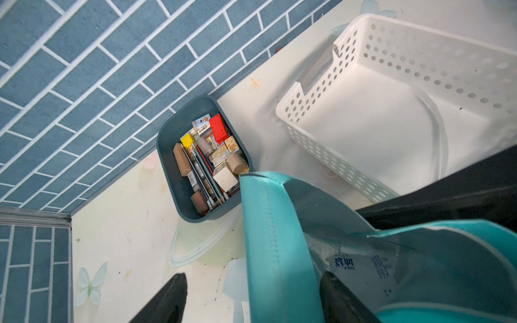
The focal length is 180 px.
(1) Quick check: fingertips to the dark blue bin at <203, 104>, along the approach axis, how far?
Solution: 37.5 cm or so.
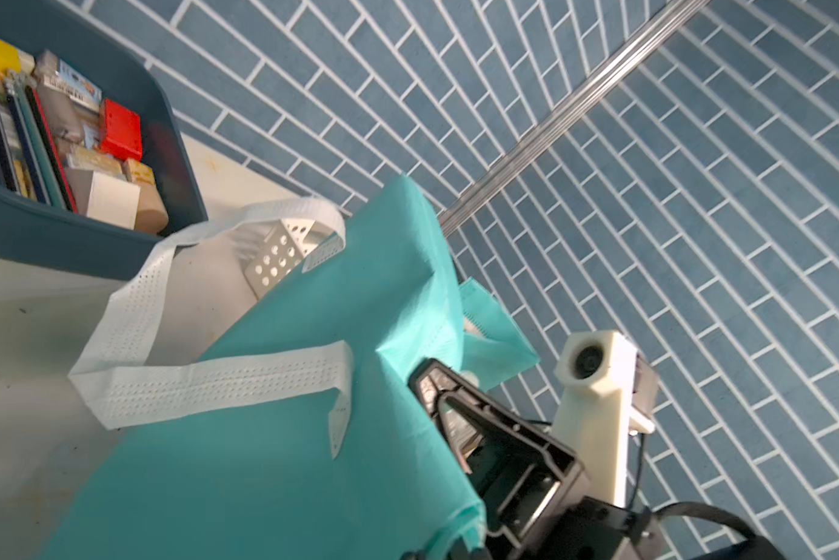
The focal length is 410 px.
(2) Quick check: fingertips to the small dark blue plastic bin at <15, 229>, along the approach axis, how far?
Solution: 19.2 cm or so.
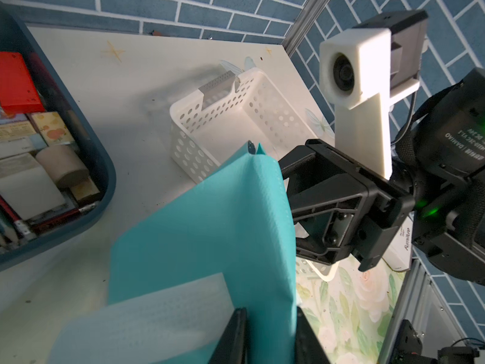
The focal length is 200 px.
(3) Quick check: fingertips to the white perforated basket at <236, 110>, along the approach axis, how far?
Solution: 37.6 cm or so.
